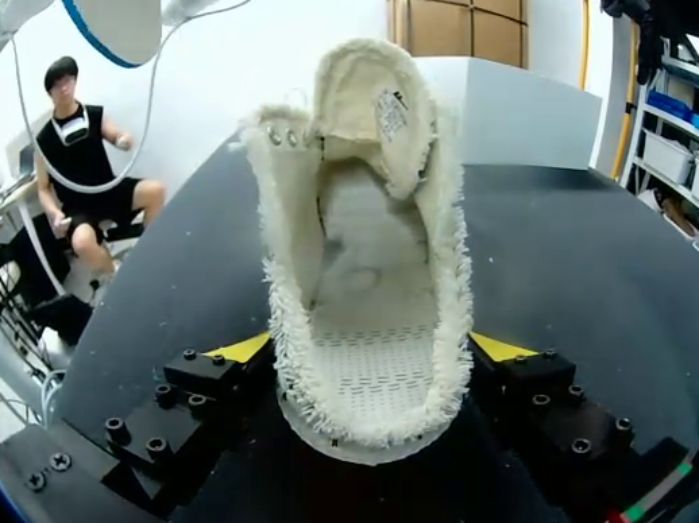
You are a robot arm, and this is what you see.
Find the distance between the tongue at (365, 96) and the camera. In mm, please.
152mm
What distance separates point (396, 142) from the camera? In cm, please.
15.0cm
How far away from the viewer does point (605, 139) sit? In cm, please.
126.7cm
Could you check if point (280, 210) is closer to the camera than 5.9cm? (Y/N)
N
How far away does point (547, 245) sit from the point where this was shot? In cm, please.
19.0cm
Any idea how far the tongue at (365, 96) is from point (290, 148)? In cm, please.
5.8cm
